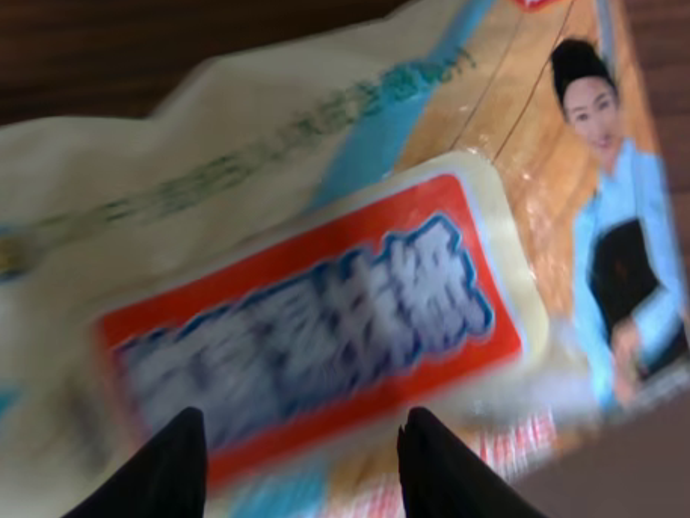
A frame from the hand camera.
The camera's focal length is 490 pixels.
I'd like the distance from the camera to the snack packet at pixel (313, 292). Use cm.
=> 10.3
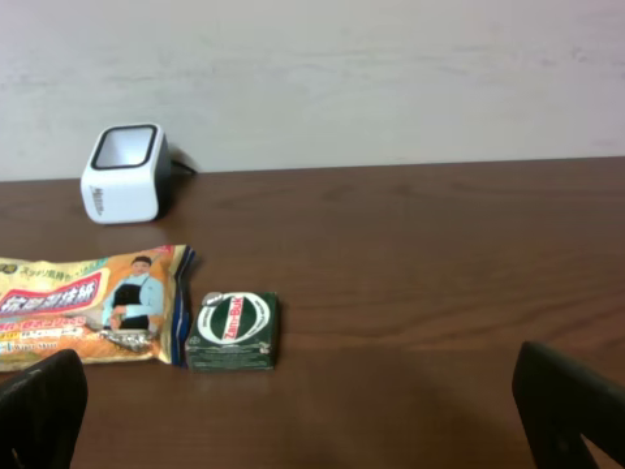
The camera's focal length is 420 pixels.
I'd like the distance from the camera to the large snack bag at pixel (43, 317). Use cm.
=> 30.2
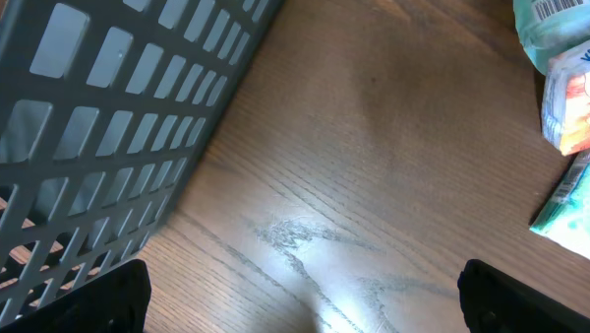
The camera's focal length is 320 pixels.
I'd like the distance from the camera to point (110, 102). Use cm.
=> 15.4
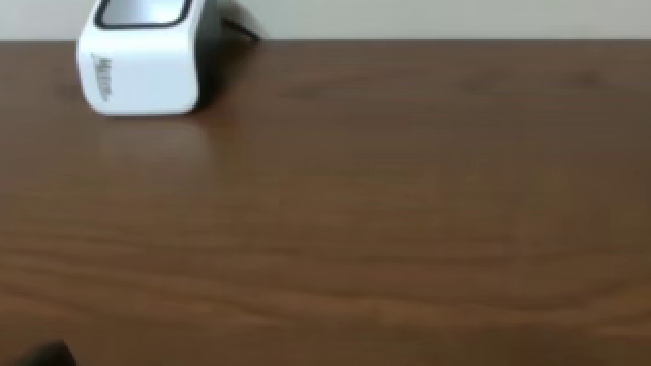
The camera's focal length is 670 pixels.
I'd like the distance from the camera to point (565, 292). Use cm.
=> 33.7
